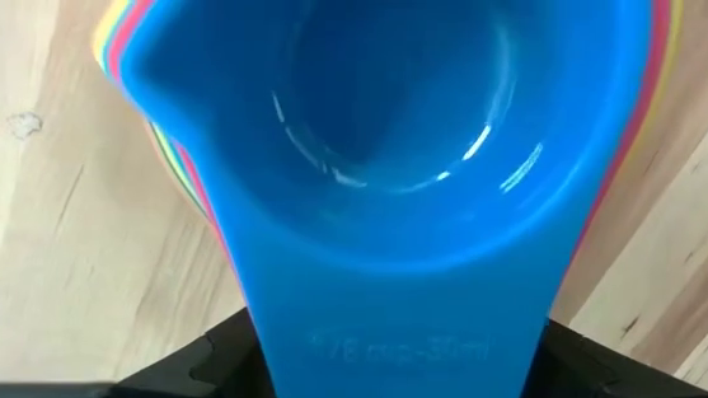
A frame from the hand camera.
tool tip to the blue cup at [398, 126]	5.0 cm
